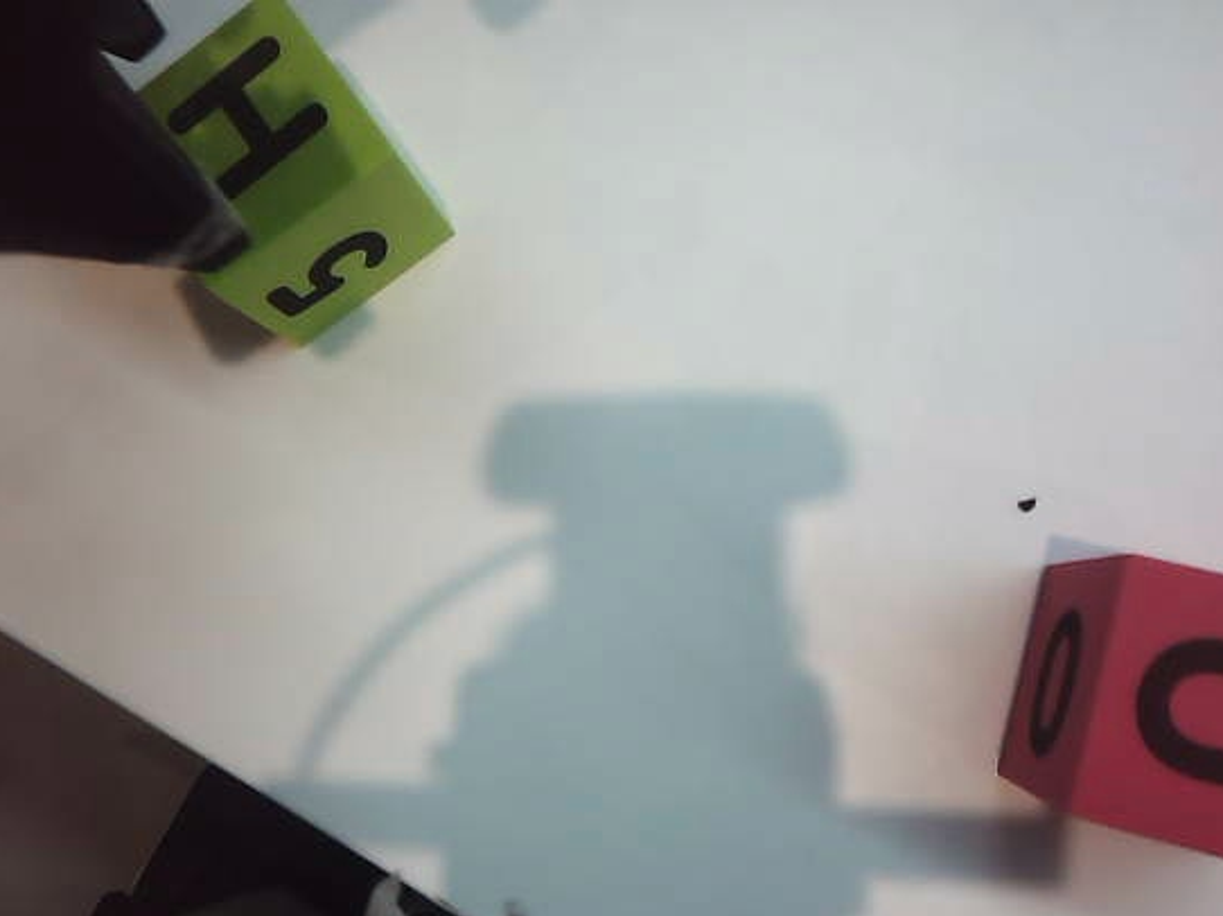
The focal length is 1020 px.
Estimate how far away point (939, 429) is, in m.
0.244
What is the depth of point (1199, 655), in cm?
18.6
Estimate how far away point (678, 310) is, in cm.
25.7
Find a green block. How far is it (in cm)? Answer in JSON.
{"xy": [256, 102], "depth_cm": 22.7}
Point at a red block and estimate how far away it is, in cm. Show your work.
Location: (1129, 727)
Edge pixels: (1121, 827), (1180, 567)
Apparent size = √((1180 - 1121)² + (827 - 567)²) = 267 px
Physical size ≈ 4.8 cm
Depth = focal length · physical size / apparent size = 1020 · 4.8 / 267 = 18.3 cm
